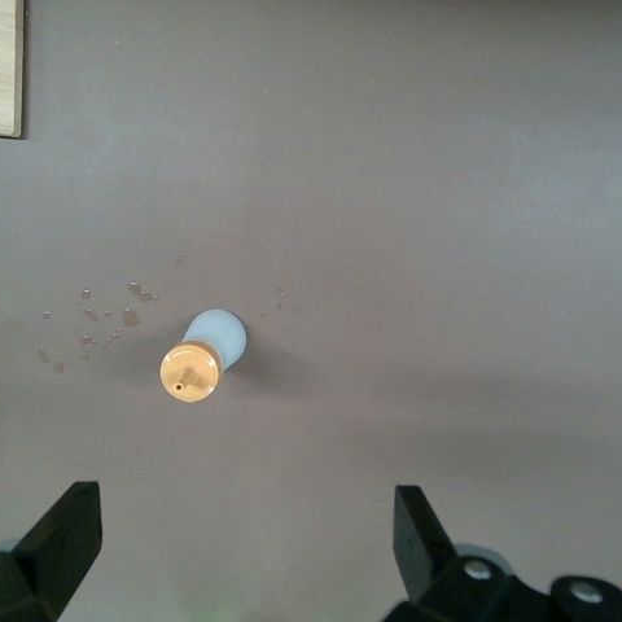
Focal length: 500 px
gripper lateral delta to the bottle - left by 0.06 metres
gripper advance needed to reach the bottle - 0.32 metres
